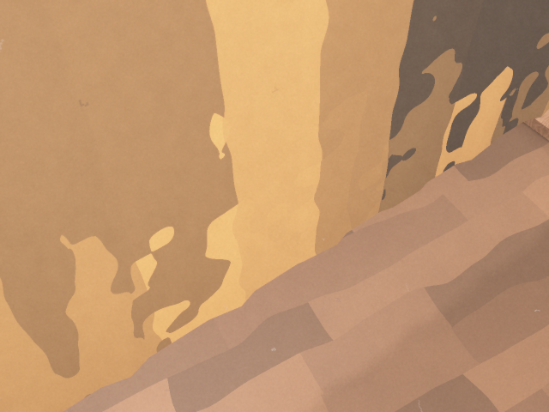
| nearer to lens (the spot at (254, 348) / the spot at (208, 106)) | the spot at (208, 106) |
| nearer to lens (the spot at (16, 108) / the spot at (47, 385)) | the spot at (16, 108) |
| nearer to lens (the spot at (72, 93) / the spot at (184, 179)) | the spot at (72, 93) |
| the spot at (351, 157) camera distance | 24 cm |
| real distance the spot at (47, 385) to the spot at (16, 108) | 12 cm |
